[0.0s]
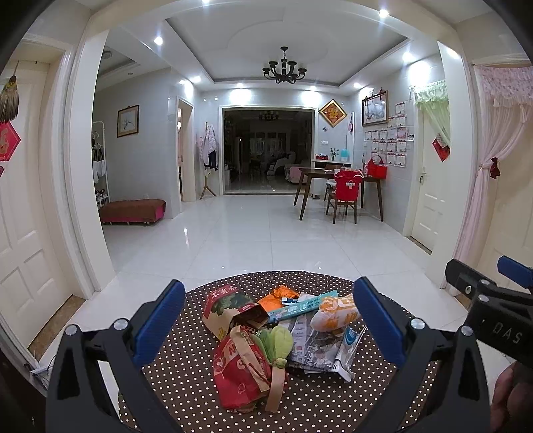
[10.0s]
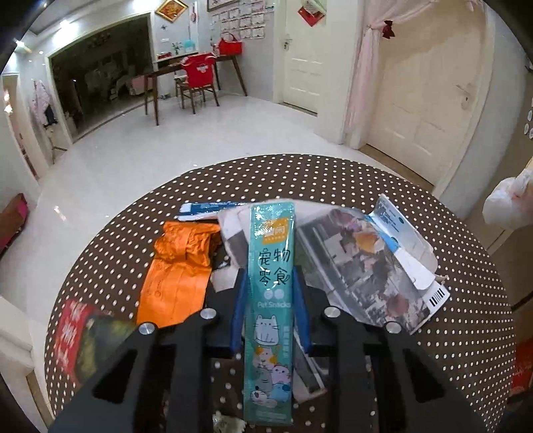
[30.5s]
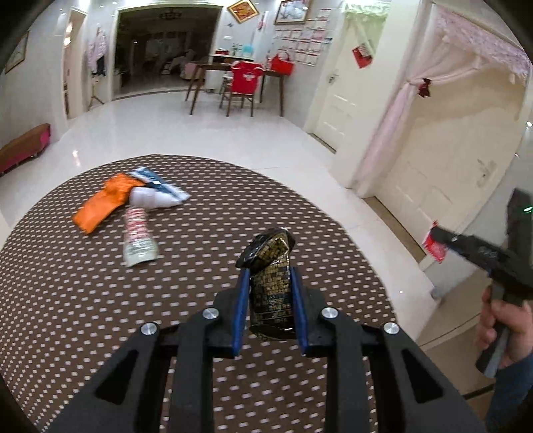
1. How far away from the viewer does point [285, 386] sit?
Roughly 0.4 feet
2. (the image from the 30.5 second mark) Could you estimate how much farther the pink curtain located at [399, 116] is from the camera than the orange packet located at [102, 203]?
Roughly 3.3 feet
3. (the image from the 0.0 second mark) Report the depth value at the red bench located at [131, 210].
Roughly 8.8 feet
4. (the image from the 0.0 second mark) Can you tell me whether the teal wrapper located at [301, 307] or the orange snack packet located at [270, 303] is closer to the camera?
The teal wrapper
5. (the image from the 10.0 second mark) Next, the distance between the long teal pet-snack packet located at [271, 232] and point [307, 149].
Roughly 5.6 feet
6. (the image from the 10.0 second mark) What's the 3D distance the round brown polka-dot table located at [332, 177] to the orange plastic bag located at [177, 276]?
Roughly 0.7 feet
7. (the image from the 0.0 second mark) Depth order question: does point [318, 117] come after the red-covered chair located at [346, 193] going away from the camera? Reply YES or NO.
YES
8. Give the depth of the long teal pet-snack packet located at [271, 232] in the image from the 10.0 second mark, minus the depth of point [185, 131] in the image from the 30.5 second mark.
-6.1 feet
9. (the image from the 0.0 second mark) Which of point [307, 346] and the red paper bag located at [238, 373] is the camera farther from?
Point [307, 346]
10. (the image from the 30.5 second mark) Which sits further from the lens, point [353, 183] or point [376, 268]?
Point [353, 183]
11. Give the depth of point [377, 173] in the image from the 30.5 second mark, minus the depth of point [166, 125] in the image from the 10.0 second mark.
-1.6 feet
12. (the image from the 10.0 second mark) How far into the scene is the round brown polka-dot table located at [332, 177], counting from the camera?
Roughly 0.8 feet
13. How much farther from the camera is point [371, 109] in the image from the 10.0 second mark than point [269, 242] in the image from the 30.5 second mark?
4.4 feet
